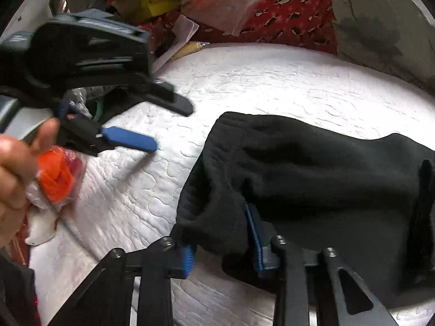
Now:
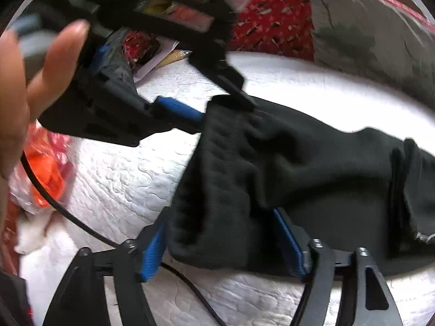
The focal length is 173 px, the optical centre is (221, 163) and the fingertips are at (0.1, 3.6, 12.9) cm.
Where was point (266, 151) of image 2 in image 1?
[268, 161]
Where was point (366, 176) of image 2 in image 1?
[385, 190]
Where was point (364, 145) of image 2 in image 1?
[387, 155]
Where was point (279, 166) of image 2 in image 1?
[282, 175]
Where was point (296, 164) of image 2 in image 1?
[300, 174]
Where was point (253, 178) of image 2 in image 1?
[252, 186]
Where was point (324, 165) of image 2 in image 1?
[333, 176]
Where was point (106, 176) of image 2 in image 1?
[113, 174]
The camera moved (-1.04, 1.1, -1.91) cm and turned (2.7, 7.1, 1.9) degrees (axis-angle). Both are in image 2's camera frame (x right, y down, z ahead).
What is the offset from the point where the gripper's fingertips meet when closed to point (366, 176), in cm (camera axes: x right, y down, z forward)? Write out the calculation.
In image 1: (385, 190)
Lens distortion: too large to triangulate
Estimated depth ≈ 11.0 cm
Right of the camera ≈ 12.5 cm
Down from the camera ≈ 1.1 cm
From the fingertips = (right, down, depth) − fingertips = (12.5, 1.1, 11.0) − (0.1, 3.6, 12.9) = (12.4, -2.5, -1.9) cm
Is that point where the fingertips would close? no
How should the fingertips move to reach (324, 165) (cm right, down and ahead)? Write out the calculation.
In image 1: (333, 176)
Lens distortion: too large to triangulate
Estimated depth ≈ 11.7 cm
Right of the camera ≈ 8.0 cm
Down from the camera ≈ 0.1 cm
From the fingertips = (right, down, depth) − fingertips = (8.0, 0.1, 11.7) − (0.1, 3.6, 12.9) = (7.9, -3.5, -1.2) cm
Is that point where the fingertips would close? no
